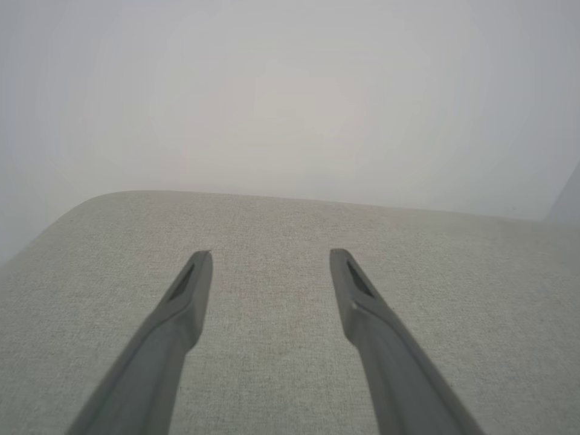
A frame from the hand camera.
Which is closest to the camera between the point at 551,364 and the point at 501,188?
The point at 551,364.

Which is closest to the camera between the point at 341,366 and the point at 222,246?
The point at 341,366.

Which is closest to the camera between the point at 356,48 and the point at 307,141?
The point at 356,48.

I want to know how far the point at 11,94 is from the camera. Give it in centimetres.
Approximately 51.2 cm.

